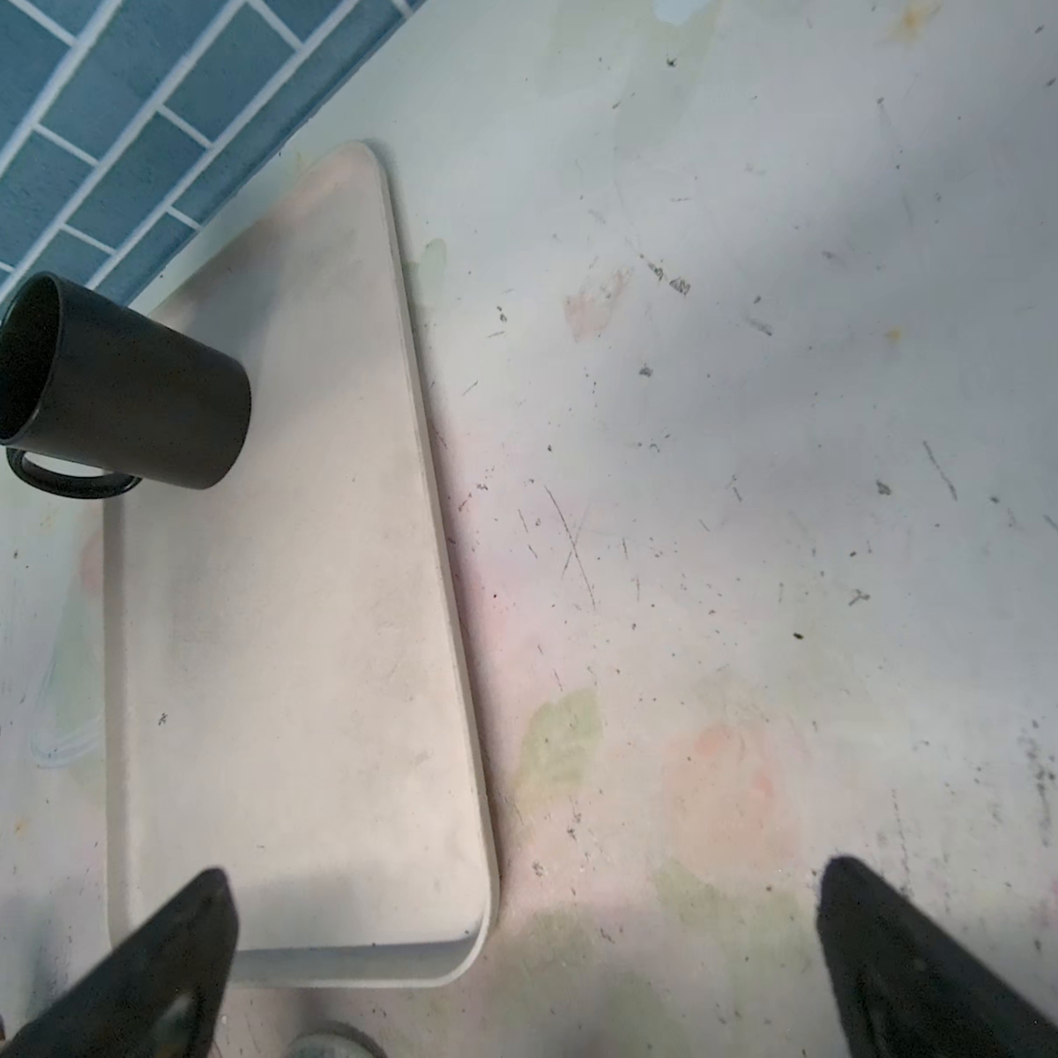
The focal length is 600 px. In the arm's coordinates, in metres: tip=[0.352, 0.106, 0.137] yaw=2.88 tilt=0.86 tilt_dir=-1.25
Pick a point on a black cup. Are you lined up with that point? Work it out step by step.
Black cup: pixel (109, 391)
Where the gripper would land, going straight down: (715, 791)
Error right in the image ≈ -0.251 m
Error up in the image ≈ 0.163 m
Image right, in the arm's axes = (cos(yaw), sin(yaw)) = (cos(2.88), sin(2.88)) = (-0.966, 0.259)
Image up, in the arm's axes = (-sin(yaw), cos(yaw)) = (-0.259, -0.966)
Move = error right × image right + error up × image up = -0.251 × (-0.966, 0.259) + 0.163 × (-0.259, -0.966) = (0.200, -0.222) m
Goal = tip + move = (0.352, 0.106) + (0.200, -0.222) = (0.552, -0.116) m
Distance to move = √(0.200² + (-0.222)²) = 0.299 m
Lined up (within 0.02 m)? 0.299 ≥ 0.02, so no
